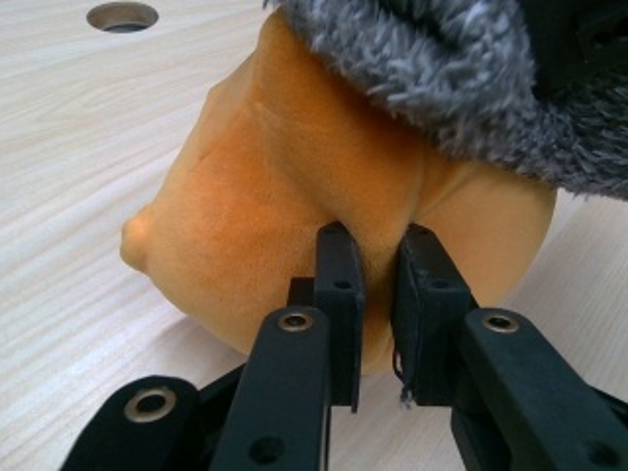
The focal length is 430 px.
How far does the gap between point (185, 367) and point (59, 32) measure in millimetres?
268

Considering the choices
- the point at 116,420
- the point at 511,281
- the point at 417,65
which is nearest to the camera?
the point at 116,420

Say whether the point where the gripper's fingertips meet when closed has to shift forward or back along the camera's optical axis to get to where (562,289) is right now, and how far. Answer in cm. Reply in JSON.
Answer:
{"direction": "forward", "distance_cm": 9.0}

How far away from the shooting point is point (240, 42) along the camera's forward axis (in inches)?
12.54

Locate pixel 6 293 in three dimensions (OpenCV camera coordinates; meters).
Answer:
(-0.124, 0.023, 0.178)

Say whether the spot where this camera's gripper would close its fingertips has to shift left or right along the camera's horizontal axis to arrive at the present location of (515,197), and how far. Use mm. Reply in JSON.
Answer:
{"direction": "right", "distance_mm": 37}

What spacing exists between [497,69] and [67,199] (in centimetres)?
20.4

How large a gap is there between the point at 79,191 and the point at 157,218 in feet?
0.385

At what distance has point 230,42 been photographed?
0.318 meters

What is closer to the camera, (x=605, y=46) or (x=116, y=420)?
(x=116, y=420)

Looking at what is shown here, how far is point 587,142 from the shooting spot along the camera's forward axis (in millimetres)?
96

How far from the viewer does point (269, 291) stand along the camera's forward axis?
10.8 centimetres

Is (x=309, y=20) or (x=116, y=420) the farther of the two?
(x=309, y=20)

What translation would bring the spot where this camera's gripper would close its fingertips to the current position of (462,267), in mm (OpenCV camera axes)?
(27, 2, 6)

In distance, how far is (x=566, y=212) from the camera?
9.35 inches

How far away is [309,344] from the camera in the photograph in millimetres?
66

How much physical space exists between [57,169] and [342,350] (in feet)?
0.670

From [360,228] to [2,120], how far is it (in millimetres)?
240

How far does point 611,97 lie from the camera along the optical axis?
0.294 ft

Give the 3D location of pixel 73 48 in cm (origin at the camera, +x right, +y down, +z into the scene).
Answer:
(-16.0, -12.6, 29.2)

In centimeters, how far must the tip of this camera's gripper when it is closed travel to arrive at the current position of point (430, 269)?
3.1

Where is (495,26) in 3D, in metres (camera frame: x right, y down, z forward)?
(0.032, -0.036, 0.072)

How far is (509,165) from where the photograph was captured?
9.6 cm

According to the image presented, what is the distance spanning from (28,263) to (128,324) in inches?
2.14

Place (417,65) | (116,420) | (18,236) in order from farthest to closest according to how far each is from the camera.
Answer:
(18,236)
(417,65)
(116,420)

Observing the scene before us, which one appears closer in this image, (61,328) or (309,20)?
(309,20)

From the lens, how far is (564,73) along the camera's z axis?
85 millimetres
